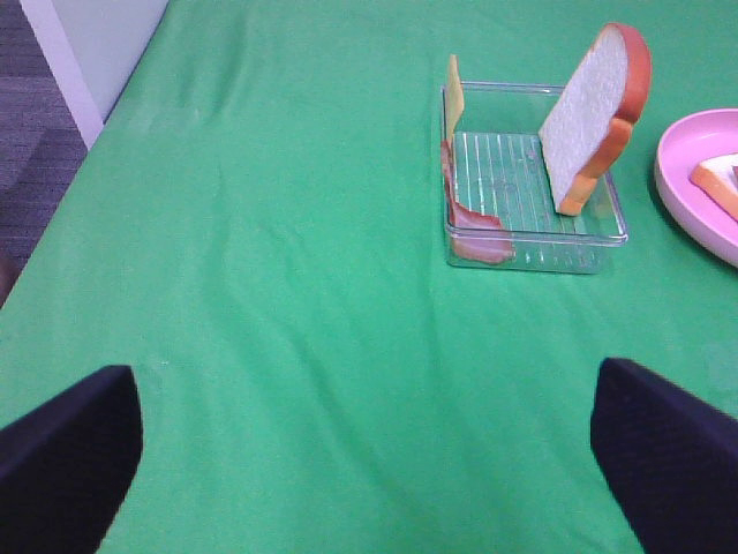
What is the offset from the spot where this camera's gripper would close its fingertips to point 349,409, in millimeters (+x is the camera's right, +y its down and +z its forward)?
(-11, 74, 261)

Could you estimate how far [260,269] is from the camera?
456 mm

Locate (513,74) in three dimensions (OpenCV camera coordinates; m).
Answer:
(0.164, -0.198, 0.639)

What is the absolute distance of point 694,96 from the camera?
0.618 metres

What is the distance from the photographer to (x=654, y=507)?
10.0 cm

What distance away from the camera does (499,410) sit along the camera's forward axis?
0.384m

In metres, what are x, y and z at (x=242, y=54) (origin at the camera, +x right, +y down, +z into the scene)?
(-0.142, -0.225, 0.655)

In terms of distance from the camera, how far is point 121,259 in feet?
1.511

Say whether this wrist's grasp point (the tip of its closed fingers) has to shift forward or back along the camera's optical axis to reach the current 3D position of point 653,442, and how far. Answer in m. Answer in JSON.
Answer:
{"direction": "back", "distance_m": 0.021}

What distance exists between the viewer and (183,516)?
33.8cm

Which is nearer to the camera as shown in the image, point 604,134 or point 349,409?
point 349,409

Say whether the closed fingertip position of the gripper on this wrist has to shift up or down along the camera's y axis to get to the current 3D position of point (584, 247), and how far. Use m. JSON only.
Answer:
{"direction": "up", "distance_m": 0.035}

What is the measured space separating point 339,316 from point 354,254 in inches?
2.46

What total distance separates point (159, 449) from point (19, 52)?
2.185 meters

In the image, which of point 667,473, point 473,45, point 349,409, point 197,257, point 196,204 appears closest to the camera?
point 667,473

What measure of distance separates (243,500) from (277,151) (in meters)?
0.320

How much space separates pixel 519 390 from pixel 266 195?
26.9 cm

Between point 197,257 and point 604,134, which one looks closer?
point 604,134

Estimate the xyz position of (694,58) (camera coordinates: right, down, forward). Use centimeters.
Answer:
(38.1, -22.5, 66.7)

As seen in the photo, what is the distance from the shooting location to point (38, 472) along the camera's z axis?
85 millimetres

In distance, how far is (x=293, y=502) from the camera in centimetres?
34.4

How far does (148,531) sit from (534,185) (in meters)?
0.406

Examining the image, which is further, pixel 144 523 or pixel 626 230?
pixel 626 230

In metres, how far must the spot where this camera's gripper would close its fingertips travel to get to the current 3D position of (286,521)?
0.255

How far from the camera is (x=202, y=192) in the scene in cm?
51.1

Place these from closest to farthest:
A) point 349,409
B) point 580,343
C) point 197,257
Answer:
point 349,409
point 580,343
point 197,257

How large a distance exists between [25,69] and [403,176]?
1968 millimetres
